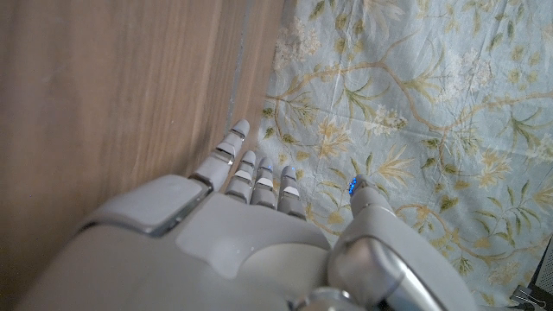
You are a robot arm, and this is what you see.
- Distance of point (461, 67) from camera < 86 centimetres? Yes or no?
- yes
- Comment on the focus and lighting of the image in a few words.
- Soft, slightly blurry, with dim lighting.
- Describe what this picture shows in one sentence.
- A light grey robotic hand reaches out in front of a brown wood-grain surface and a pale blue fabric printed with flowers, leaves and branches.
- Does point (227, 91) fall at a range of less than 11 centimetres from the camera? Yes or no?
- no
